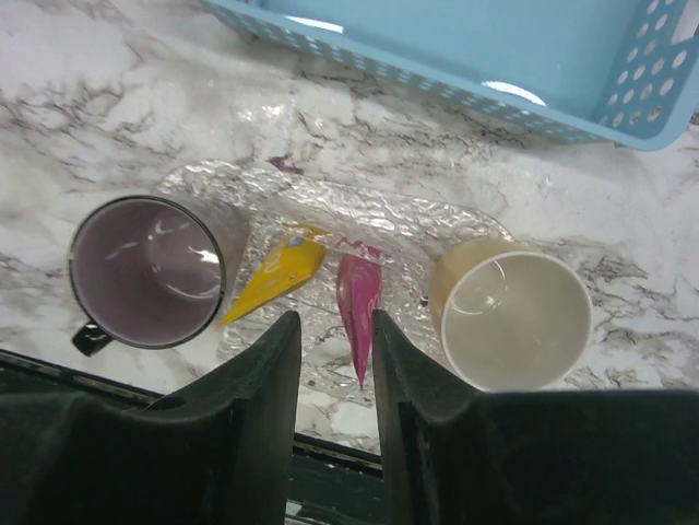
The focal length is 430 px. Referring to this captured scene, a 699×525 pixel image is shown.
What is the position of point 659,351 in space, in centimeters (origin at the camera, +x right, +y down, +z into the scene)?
(24.4, 6.8, 33.7)

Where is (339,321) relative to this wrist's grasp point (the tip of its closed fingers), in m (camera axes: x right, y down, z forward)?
(-0.005, 0.024, 0.187)

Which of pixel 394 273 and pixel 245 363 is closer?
pixel 245 363

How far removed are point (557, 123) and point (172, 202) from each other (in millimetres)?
221

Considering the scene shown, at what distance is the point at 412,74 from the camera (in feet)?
0.83

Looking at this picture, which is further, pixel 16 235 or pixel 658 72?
pixel 16 235

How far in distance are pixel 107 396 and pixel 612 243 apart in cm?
42.2

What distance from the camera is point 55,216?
0.32 meters

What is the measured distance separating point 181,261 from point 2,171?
15.2 cm

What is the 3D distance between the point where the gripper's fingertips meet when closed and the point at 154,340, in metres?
0.15

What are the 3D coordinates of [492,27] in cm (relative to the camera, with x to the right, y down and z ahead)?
(9.5, -16.2, 29.0)

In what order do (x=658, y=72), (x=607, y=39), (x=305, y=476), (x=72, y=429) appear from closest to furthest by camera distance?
(x=72, y=429), (x=658, y=72), (x=607, y=39), (x=305, y=476)

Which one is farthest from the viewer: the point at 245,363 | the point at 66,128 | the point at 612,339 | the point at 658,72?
the point at 612,339

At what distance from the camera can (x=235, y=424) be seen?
0.07 m

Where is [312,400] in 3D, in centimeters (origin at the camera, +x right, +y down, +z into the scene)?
(-3.3, 11.1, 35.1)

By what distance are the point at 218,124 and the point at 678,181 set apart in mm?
338

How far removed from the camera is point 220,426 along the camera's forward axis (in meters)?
0.06

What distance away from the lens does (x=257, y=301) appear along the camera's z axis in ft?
0.58

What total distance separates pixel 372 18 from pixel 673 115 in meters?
0.19

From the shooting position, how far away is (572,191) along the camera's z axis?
313 mm

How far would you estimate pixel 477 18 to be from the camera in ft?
0.95

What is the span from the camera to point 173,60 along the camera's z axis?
300 millimetres

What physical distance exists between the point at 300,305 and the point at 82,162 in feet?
0.64

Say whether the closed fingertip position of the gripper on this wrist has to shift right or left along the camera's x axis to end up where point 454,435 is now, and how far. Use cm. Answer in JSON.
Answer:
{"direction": "right", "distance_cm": 1.6}

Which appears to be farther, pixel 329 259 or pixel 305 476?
pixel 305 476

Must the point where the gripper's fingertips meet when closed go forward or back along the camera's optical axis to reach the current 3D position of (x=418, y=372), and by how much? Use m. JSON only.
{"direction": "back", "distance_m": 0.059}

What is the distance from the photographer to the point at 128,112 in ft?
1.01
